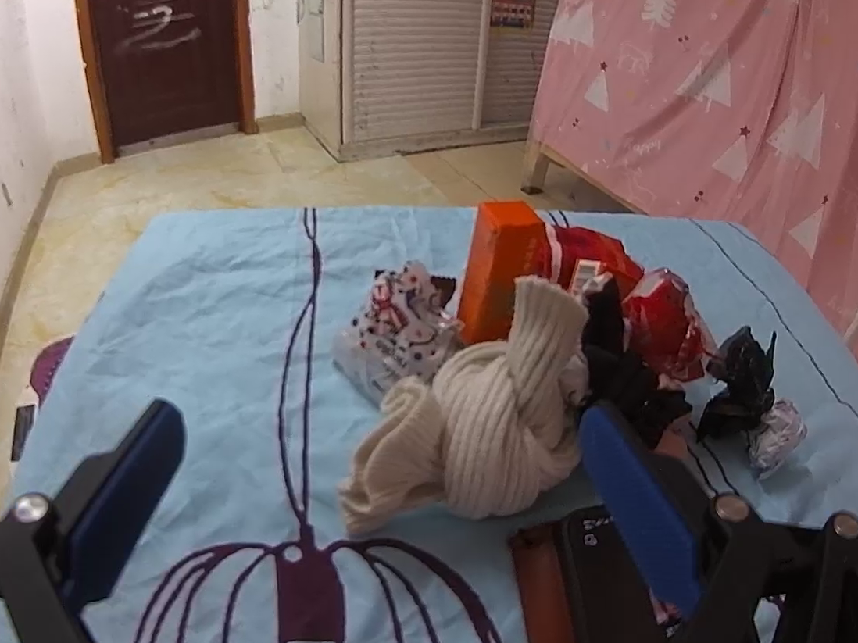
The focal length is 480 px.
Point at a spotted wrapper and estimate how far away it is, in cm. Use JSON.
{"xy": [394, 330], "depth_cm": 22.9}
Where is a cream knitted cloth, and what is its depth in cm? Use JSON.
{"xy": [492, 418], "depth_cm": 16.5}
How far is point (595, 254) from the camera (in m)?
0.31
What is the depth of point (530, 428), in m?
0.18
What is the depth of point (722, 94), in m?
1.16
